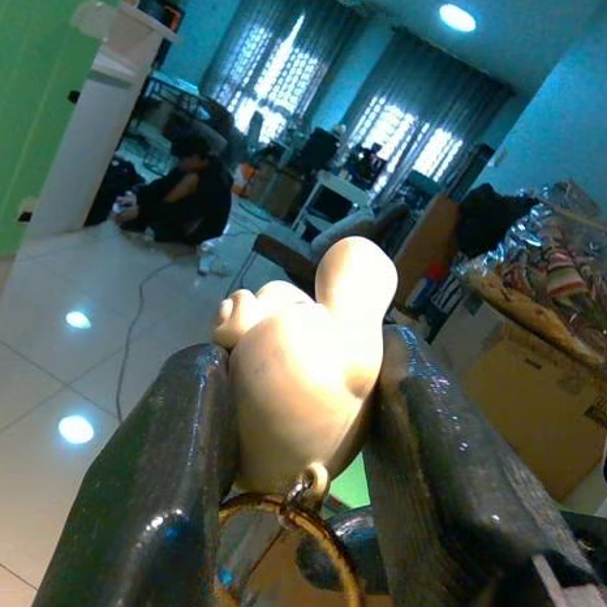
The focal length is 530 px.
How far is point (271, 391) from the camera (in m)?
0.08
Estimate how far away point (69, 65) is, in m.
0.68
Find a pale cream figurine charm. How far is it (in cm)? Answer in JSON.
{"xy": [305, 361], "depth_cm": 8.1}
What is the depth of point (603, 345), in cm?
106.8
